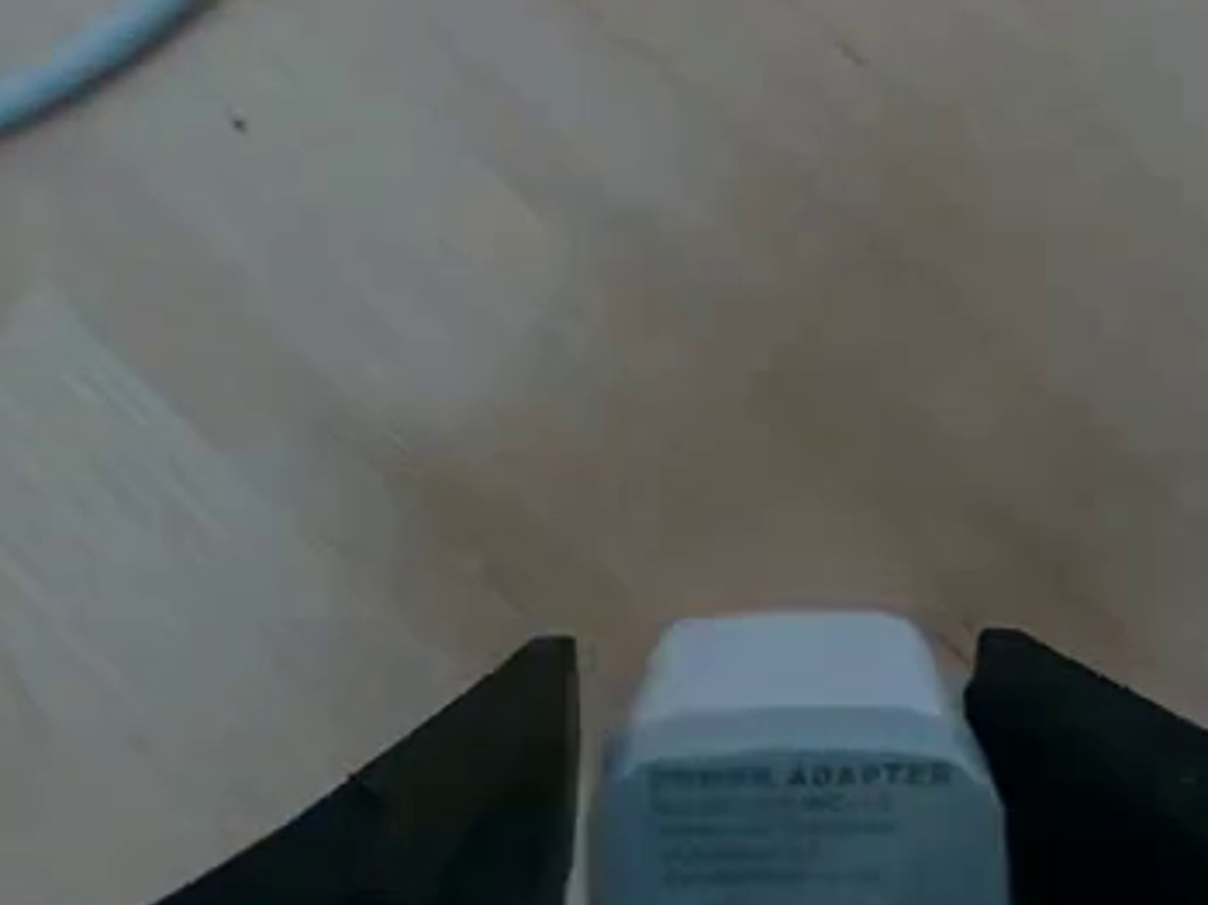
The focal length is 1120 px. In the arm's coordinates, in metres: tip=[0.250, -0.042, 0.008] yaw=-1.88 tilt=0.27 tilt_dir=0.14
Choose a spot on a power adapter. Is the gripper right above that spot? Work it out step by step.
Power adapter: pixel (802, 830)
Where the gripper would land: (773, 655)
Gap right in the image ≈ 0.003 m
Gap up in the image ≈ -0.004 m
Image right, in the arm's axes = (cos(yaw), sin(yaw)) = (cos(-1.88), sin(-1.88)) = (-0.304, -0.953)
Image up, in the arm's axes = (-sin(yaw), cos(yaw)) = (0.953, -0.304)
Move = gap right × image right + gap up × image up = 0.003 × (-0.304, -0.953) + (-0.004) × (0.953, -0.304) = (-0.005, -0.002) m
New position = tip + move = (0.250, -0.042) + (-0.005, -0.002) = (0.245, -0.044) m
Length of the move = √((-0.005)² + (-0.002)²) = 0.005 m
Lined up (within 0.02 m)? 0.005 < 0.02, so yes
